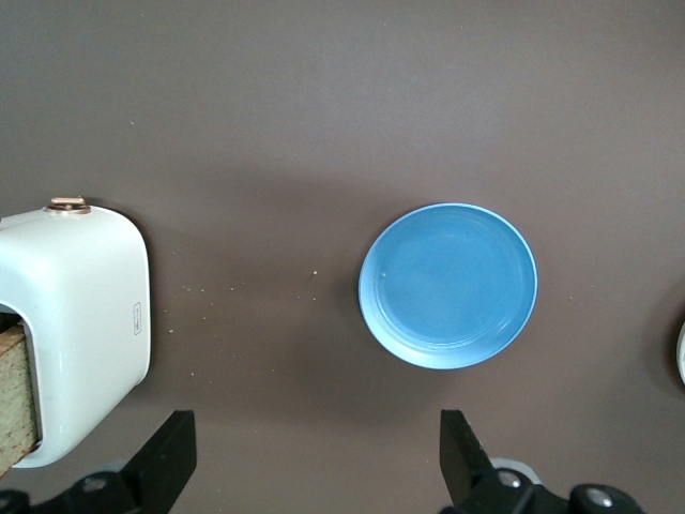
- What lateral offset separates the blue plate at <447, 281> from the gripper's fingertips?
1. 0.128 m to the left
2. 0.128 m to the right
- 2.
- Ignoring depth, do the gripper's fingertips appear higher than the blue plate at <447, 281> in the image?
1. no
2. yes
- 1.
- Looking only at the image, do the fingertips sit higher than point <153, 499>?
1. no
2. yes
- 2.
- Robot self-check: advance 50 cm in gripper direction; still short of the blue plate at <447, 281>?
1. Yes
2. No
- 2.
